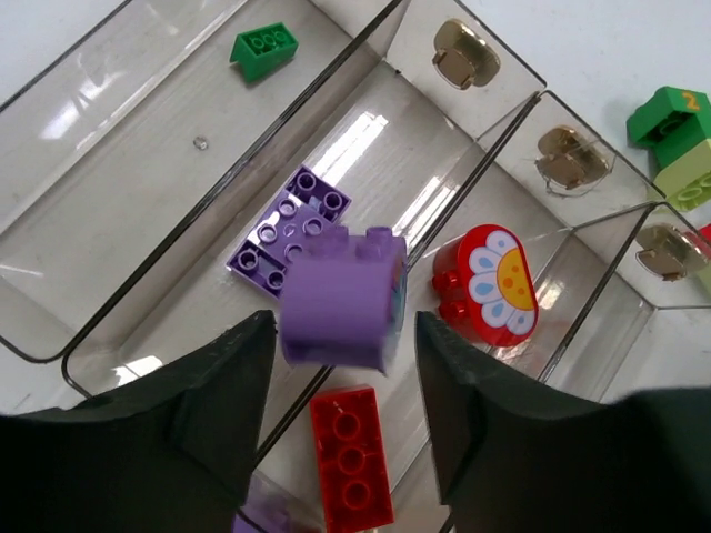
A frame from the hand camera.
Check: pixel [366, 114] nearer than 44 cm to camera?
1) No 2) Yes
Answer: 2)
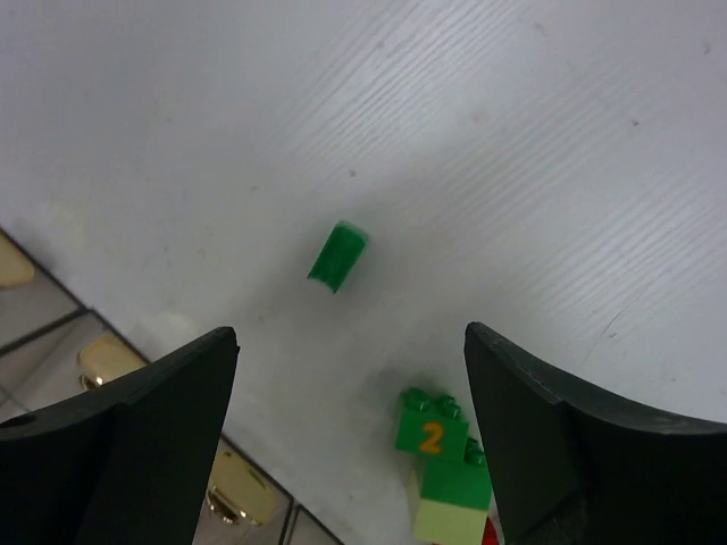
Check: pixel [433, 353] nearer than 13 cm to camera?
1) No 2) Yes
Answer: 1)
